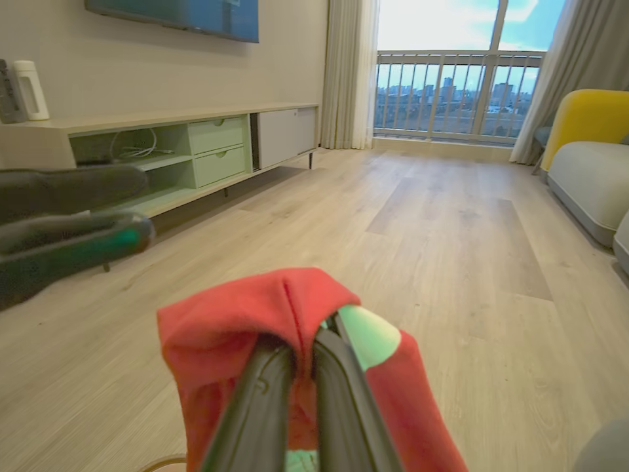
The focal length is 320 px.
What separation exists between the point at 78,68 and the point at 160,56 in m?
0.446

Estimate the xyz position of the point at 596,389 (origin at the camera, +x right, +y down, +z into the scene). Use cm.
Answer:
(69.0, 37.6, 80.6)

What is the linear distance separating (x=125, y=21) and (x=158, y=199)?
2.577ft

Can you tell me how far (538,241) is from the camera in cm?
161.6

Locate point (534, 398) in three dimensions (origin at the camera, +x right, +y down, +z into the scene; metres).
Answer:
(0.517, 0.384, 0.780)

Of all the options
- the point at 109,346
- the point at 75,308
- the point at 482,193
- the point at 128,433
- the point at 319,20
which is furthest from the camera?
the point at 319,20

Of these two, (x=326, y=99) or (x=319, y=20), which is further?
(x=326, y=99)

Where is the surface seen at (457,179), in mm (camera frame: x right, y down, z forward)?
(1139, -452, 2667)

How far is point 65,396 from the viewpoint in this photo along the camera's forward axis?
728 mm

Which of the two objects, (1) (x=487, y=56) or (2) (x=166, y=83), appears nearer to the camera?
(2) (x=166, y=83)

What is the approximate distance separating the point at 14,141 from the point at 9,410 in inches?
32.64

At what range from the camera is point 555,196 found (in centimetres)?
230.9

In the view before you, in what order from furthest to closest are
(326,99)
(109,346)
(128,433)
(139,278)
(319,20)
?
(326,99)
(319,20)
(139,278)
(109,346)
(128,433)

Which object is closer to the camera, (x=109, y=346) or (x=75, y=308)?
(x=109, y=346)

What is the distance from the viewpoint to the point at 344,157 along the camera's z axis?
3397mm

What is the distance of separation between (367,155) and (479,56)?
5.216 ft

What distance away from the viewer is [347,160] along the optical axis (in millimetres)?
3211

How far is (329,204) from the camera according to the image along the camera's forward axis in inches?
79.55

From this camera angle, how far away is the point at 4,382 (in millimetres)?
749

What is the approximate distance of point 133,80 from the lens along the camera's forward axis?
1.449m

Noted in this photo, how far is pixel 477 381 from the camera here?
82.5 centimetres

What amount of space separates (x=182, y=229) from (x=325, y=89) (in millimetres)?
2686

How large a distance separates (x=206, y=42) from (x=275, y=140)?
678 mm
